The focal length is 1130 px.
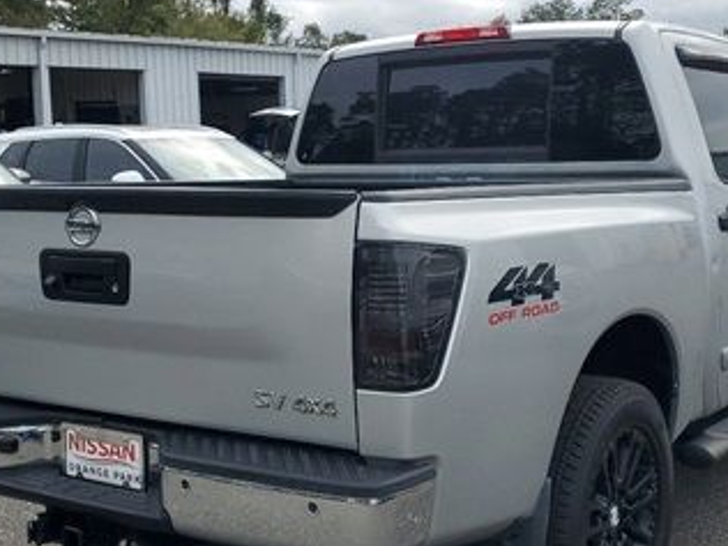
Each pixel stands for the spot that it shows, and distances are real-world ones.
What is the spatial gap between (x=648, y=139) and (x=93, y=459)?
7.20ft

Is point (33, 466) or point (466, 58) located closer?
point (33, 466)

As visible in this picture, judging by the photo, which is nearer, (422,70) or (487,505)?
(487,505)

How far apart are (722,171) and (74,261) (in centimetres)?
244

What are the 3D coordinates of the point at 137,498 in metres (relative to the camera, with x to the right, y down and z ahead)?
(-0.60, 0.60, 3.01)

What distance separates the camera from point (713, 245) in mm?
3941

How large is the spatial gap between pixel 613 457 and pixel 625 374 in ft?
1.32

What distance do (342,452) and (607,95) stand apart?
197 cm

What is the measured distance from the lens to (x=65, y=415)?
327cm

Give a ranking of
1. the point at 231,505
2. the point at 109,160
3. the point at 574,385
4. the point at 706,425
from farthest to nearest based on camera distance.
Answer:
the point at 109,160
the point at 706,425
the point at 574,385
the point at 231,505

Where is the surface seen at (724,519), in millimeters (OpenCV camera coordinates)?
(1475, 1008, 4544)

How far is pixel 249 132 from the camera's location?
66.2 feet

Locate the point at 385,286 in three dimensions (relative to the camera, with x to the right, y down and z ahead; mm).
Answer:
(52, 33, 2641)

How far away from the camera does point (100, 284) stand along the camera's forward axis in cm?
311

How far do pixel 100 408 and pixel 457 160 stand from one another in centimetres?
185

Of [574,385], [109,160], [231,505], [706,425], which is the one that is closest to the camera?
[231,505]

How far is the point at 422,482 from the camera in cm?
266

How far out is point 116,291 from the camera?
3068mm

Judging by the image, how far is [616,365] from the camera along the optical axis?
12.0 ft

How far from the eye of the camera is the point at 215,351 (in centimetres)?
290

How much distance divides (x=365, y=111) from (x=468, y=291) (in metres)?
2.23

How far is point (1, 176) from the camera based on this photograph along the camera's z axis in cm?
775

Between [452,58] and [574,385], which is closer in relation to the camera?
[574,385]
